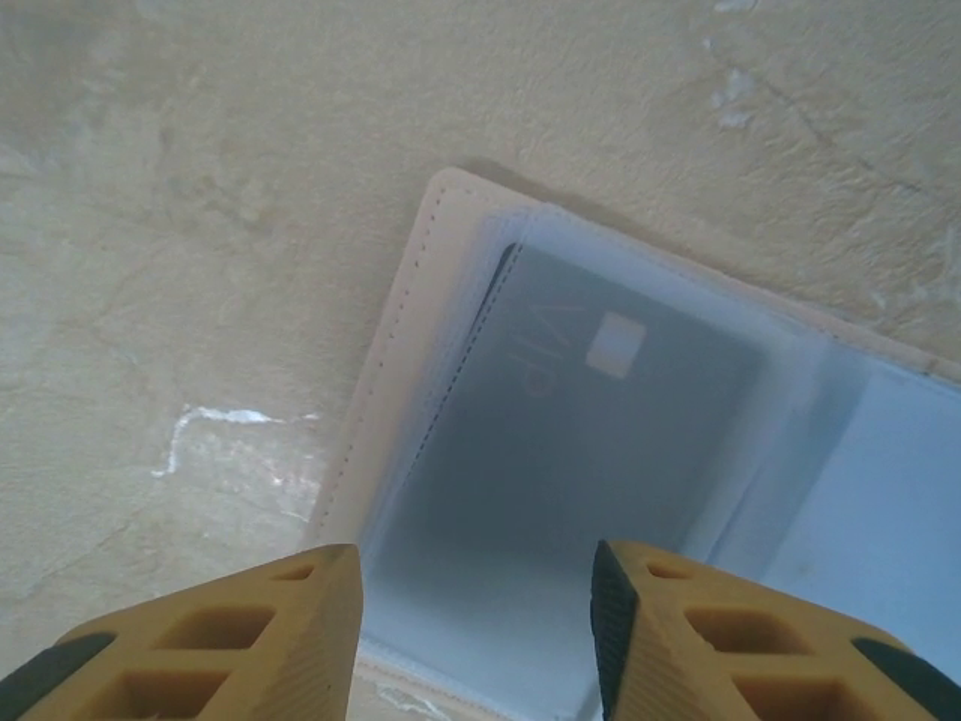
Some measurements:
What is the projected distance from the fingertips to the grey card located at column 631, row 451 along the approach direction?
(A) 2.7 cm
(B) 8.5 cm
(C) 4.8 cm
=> (A)
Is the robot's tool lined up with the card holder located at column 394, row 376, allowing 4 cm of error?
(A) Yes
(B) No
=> (A)
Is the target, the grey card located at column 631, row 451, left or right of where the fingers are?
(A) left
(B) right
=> (B)
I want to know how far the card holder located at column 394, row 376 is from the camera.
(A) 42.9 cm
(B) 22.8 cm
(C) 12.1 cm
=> (C)
